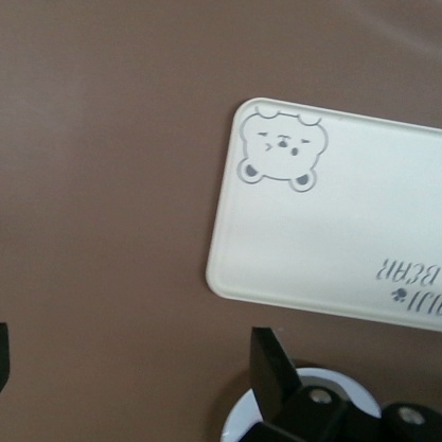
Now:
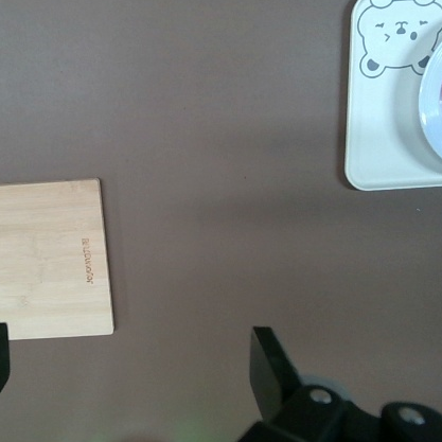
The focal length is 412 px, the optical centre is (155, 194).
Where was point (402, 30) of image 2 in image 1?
[284, 143]
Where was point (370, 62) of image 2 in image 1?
[248, 167]
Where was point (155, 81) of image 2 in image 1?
[30, 137]
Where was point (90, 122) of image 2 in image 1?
out of view
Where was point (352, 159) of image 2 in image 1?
[216, 262]
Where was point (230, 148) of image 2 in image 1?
[93, 222]
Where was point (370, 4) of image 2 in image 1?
[255, 112]
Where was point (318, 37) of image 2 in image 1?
[200, 132]
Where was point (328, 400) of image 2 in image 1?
on the gripper
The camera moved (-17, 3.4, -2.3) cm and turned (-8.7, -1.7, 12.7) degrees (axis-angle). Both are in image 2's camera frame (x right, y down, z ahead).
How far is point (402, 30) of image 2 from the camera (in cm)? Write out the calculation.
In image 1: (284, 143)
Lens distortion: small
Without the rotation = (284, 143) rotated by (8.7, 1.7, -12.7) degrees = (280, 47)
Shift in x = 280 − 402 = -122 px
Pixels from centre = 280 − 155 = 125 px
Depth = (focal length × move right − pixels from centre × move ahead) ÷ shift = (412 × (-17) − 125 × (-2.3)) ÷ (-122) = (-7004 − (-287.5)) ÷ (-122) = -6716.5 ÷ (-122) = 55.1 cm
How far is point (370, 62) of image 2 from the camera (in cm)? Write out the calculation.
In image 1: (248, 167)
Lens distortion: small
Without the rotation = (248, 167) rotated by (8.7, 1.7, -12.7) degrees = (248, 81)
Shift in x = 248 − 370 = -122 px
Pixels from centre = 248 − 155 = 93 px
Depth = (focal length × move right − pixels from centre × move ahead) ÷ shift = (412 × (-17) − 93 × (-2.3)) ÷ (-122) = (-7004 − (-213.9)) ÷ (-122) = -6790.1 ÷ (-122) = 55.7 cm
